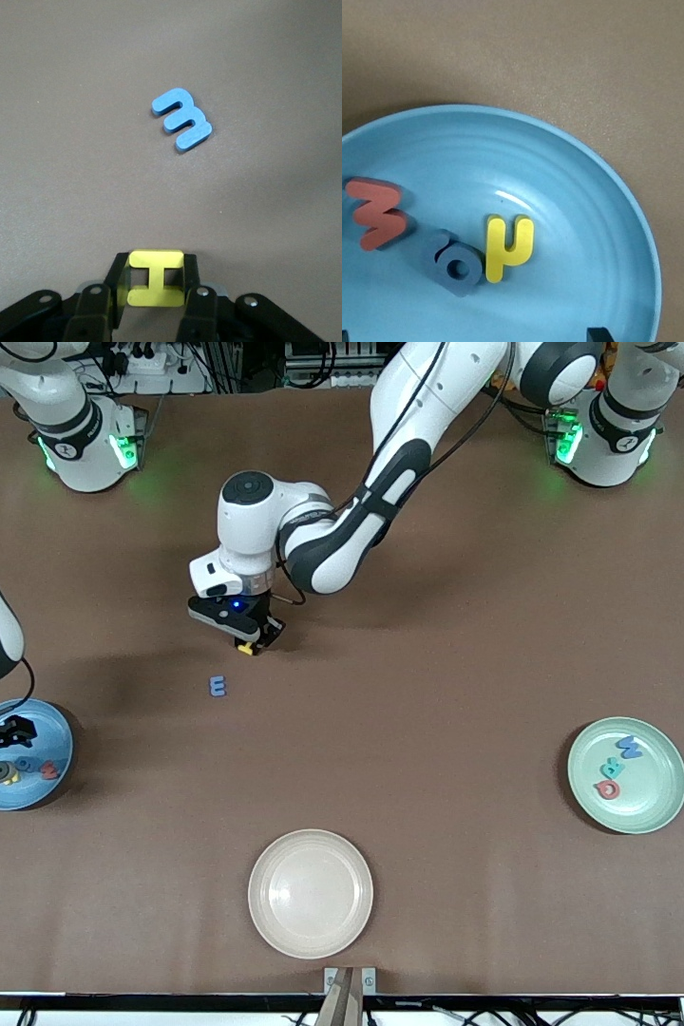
### Let me know the depth of the red letter at [375, 214]. (in centimeters) Leave out the unit.
18.7

### I want to know how far the yellow letter at [495, 255] is from the dark blue letter at [452, 265]. (in centimeters) Leave out the unit.
2.3

### Find the distance between the red letter at [375, 214] and the point at [350, 203]. (in centimeters) Leave out the unit.
1.4

### What's the distance to the dark blue letter at [452, 265] from the camera position, in centimeters? Leave out the unit.
19.9

### How far away does the yellow letter at [495, 255] sit from the point where this was shot, in centimeters? Leave out the unit.
19.6

### Camera-to-point at [541, 318] range, in centimeters? Leave out the unit.
21.2

### Check whether the distance from the camera to the point at [550, 51] exceeds 30 cm.
Nope

### From where this photo was taken, how far away is the point at [350, 203], in centimeters? Leave out the unit.
18.9

